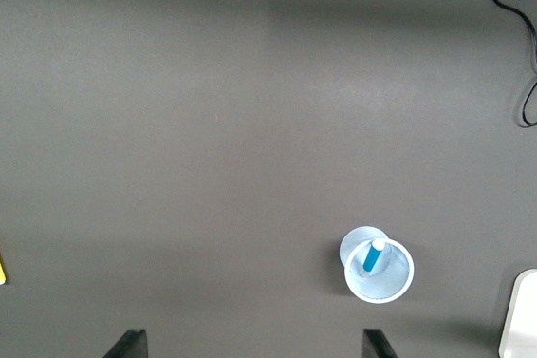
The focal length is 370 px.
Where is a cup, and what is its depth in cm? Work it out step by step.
Location: (379, 274)
Endpoints: (345, 237), (402, 293)
Apparent span = √((402 - 345)² + (293 - 237)²) = 80 px
Actual span ≈ 11.7 cm
Depth = focal length · actual span / apparent span = 370 · 11.7 / 80 = 54.1 cm
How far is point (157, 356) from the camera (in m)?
0.62
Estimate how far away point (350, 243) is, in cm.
55.0
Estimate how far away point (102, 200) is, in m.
0.58
